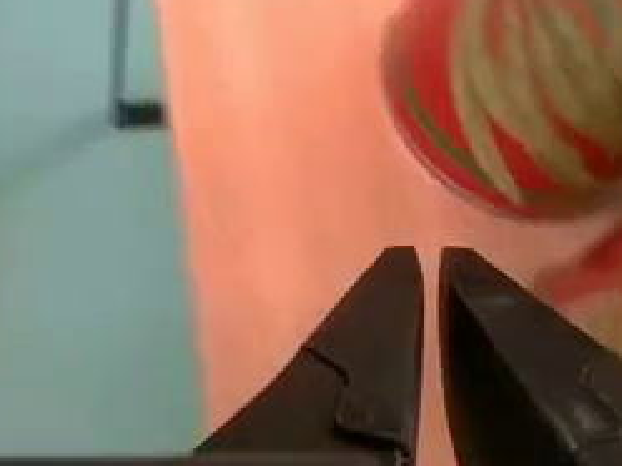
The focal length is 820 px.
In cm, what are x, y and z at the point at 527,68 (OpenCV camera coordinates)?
(3.7, -2.8, 13.5)

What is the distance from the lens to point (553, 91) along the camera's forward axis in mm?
135

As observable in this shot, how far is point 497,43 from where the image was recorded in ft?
0.45

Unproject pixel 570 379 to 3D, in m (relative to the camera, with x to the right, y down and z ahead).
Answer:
(0.022, 0.012, 0.069)

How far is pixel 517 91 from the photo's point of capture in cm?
14.0

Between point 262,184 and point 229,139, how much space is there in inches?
0.46

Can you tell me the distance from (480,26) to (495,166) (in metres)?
0.03

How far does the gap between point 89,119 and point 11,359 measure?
0.10 meters

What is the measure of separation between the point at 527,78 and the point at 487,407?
0.243 ft

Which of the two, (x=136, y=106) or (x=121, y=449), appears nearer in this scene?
(x=121, y=449)

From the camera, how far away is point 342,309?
0.09 m

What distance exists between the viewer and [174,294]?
30.4 centimetres

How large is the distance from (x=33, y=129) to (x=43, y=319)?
0.07m

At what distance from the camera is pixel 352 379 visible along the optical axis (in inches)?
2.79

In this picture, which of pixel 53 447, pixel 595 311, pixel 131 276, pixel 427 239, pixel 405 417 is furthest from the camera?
pixel 131 276

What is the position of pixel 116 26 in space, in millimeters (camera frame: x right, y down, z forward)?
(-80, -87, 341)

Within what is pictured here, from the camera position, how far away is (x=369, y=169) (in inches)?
6.75

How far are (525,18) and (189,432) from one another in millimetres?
204

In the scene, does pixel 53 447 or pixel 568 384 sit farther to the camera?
pixel 53 447

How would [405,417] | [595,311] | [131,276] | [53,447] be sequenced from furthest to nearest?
[131,276] → [53,447] → [595,311] → [405,417]

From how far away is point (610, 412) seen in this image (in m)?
0.06

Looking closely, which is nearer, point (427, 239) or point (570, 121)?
point (570, 121)

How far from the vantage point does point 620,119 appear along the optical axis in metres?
0.14
